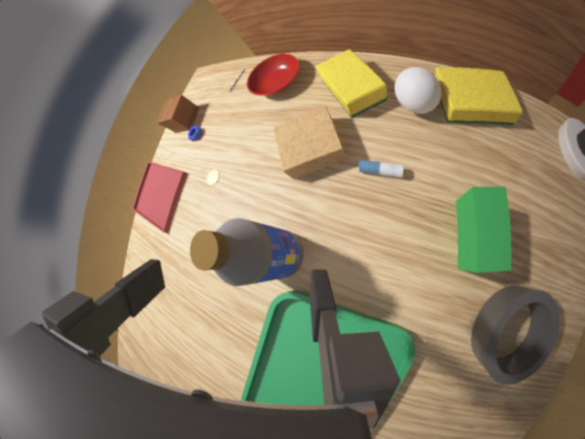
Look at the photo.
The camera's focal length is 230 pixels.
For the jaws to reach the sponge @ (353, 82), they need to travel 4 inches to the right, 7 inches up and 6 inches forward.
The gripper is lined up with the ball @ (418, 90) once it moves 6 inches to the right and 6 inches up.
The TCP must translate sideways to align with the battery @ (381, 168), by 5 inches to the right.
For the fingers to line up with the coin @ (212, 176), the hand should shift 4 inches to the left.
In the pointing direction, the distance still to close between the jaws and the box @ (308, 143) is 6 inches.
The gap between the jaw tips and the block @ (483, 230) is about 8 inches.
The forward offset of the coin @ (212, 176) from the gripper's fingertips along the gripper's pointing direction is 9 inches.
